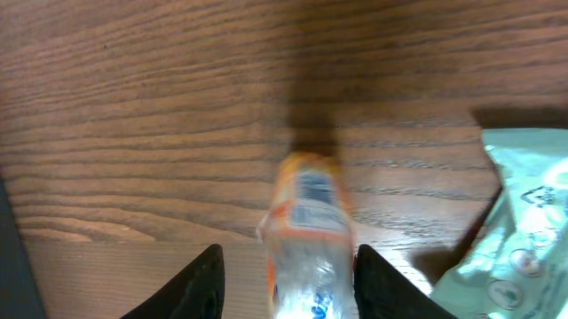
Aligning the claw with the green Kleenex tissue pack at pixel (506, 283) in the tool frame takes 8.9 centimeters to the right and 2.2 centimeters down.
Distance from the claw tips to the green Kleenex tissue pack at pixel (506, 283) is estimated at 9.2 centimeters.
